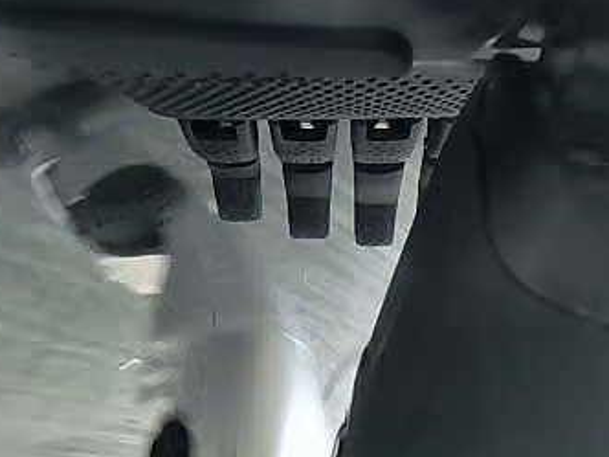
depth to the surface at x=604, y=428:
6.2 centimetres
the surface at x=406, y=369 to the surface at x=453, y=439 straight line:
1.0 centimetres
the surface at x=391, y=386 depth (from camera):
7.5 centimetres
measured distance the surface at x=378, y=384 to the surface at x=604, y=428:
2.9 centimetres
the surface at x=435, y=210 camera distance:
6.4 centimetres
